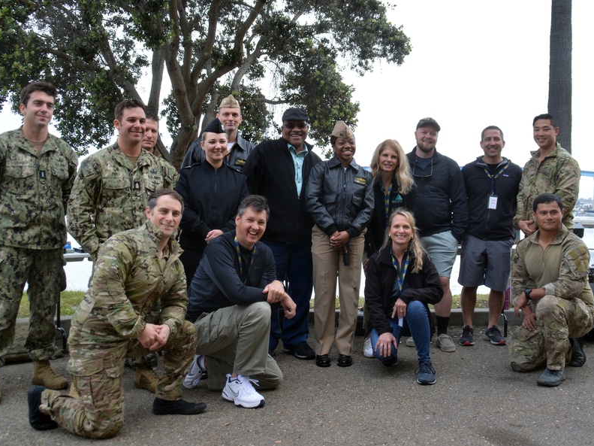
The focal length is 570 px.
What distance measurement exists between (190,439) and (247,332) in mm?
869

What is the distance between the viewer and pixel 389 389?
4.18 meters

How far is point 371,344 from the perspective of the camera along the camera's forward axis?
488cm

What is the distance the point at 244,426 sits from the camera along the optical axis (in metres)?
3.44

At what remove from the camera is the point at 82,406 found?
3.21 meters

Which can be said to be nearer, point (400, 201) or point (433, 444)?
point (433, 444)

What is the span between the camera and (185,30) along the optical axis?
1373 cm

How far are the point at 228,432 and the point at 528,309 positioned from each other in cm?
274

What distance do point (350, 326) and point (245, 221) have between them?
1.47 metres

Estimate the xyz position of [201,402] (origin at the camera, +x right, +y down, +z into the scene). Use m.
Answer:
(-0.65, 1.23, 3.91)

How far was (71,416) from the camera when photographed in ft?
10.6

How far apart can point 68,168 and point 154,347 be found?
1790 millimetres

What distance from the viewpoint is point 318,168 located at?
4954mm

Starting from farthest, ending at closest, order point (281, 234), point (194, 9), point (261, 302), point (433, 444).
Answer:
1. point (194, 9)
2. point (281, 234)
3. point (261, 302)
4. point (433, 444)

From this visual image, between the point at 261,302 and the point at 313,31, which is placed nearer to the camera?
the point at 261,302

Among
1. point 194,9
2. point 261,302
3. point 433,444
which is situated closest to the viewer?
point 433,444

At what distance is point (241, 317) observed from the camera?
3.94 metres

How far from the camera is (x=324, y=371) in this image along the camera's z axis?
15.3 ft

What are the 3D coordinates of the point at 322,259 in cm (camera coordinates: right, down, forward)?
(22, 31, 489)

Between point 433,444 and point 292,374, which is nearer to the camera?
point 433,444

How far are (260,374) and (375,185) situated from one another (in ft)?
7.25

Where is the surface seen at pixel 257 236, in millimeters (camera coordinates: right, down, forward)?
(-282, 98, 4130)

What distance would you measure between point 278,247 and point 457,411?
2070mm
